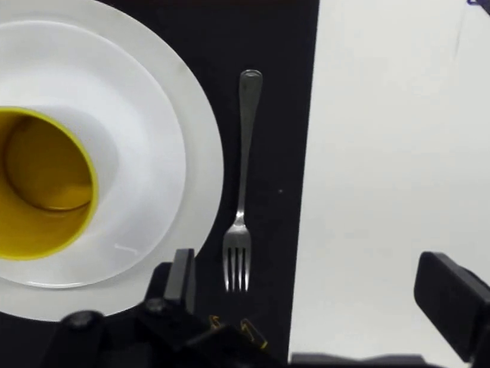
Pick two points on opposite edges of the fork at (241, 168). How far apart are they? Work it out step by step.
Real size: about 19.0 cm
Edges: (234, 290), (248, 69)
Size in the image = sqrt((248 - 234)^2 + (290 - 69)^2) = 221 px
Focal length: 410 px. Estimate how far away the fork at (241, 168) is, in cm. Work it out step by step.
Distance = focal length * real size / size in the image = 410 * 19.0 / 221 = 35.2 cm
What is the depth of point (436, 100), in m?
0.342
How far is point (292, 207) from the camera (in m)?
0.356
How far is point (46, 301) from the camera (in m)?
0.325
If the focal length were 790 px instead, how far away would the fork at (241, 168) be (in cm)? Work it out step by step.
Distance = focal length * real size / size in the image = 790 * 19.0 / 221 = 67.9 cm
